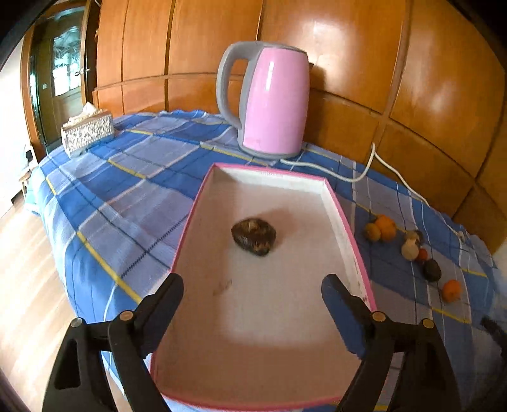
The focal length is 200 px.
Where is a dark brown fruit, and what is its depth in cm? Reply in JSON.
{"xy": [254, 235], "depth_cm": 20.3}
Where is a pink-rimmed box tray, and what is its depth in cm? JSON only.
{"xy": [252, 338], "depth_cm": 14.7}
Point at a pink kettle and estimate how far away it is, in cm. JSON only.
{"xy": [275, 90], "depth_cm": 29.7}
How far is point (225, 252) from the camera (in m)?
0.21
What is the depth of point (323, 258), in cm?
22.0
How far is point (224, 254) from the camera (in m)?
0.21
